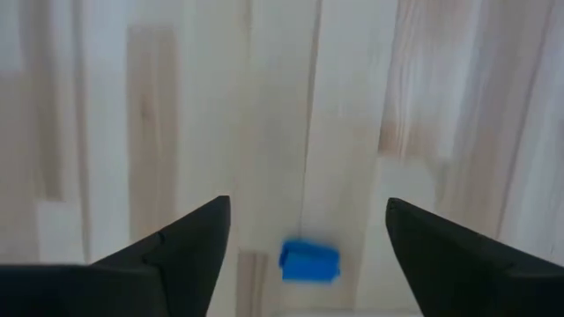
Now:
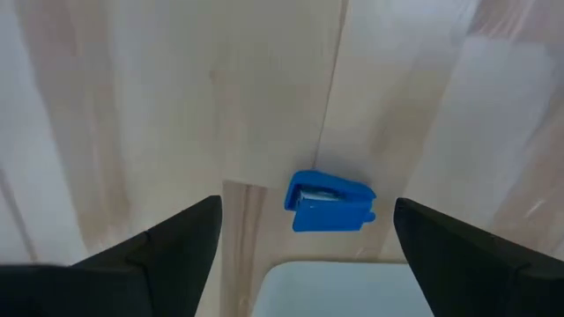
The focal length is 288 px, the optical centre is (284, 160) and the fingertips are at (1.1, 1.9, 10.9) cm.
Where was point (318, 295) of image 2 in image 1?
out of view
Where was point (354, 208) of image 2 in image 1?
[326, 261]
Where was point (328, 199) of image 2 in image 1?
[307, 254]
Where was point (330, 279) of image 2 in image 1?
out of view
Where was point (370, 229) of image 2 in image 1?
[342, 284]
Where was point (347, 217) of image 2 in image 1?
[321, 269]
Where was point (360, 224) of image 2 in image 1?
[332, 277]
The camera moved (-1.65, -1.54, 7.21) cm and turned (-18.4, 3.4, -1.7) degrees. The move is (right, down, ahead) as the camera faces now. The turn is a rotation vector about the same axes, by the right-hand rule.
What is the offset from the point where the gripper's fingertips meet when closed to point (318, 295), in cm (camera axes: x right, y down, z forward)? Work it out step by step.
Match in image 1: out of view, so can't triangulate
Depth ≈ 14.2 cm
Right of the camera = (x − centre x) × depth ÷ focal length = (318 − 284) × 14.2 ÷ 288 = 1.7 cm
Down from the camera = (y − centre y) × depth ÷ focal length = (295 − 160) × 14.2 ÷ 288 = 6.7 cm
From the fingertips = (right, down, depth) − fingertips = (1.7, 6.7, 14.2) − (1.1, 1.9, 10.9) = (0.6, 4.8, 3.3) cm
Is that point where the fingertips would close? no
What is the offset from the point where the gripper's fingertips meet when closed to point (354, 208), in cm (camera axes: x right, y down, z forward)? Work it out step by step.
Match in image 1: (326, 261)
Lens distortion: small
Corrected for the turn = (326, 261) rotated by (18.4, -3.4, 1.7) degrees = (305, 165)
Disparity in x = 305 − 354 = -49 px
Pixels from centre = 305 − 284 = 21 px
Depth = (focal length × move right − pixels from centre × move ahead) ÷ disparity = (288 × (-1.65) − 21 × 7.21) ÷ (-49) = (-475.2 − 151.41) ÷ (-49) = -626.61 ÷ (-49) = 12.8 cm
Right of the camera = (x − centre x) × depth ÷ focal length = (354 − 284) × 12.8 ÷ 288 = 3.1 cm
Down from the camera = (y − centre y) × depth ÷ focal length = (208 − 160) × 12.8 ÷ 288 = 2.1 cm
From the fingertips = (right, down, depth) − fingertips = (3.1, 2.1, 12.8) − (1.1, 1.9, 10.9) = (2.0, 0.2, 1.9) cm
Is that point where the fingertips would close? no
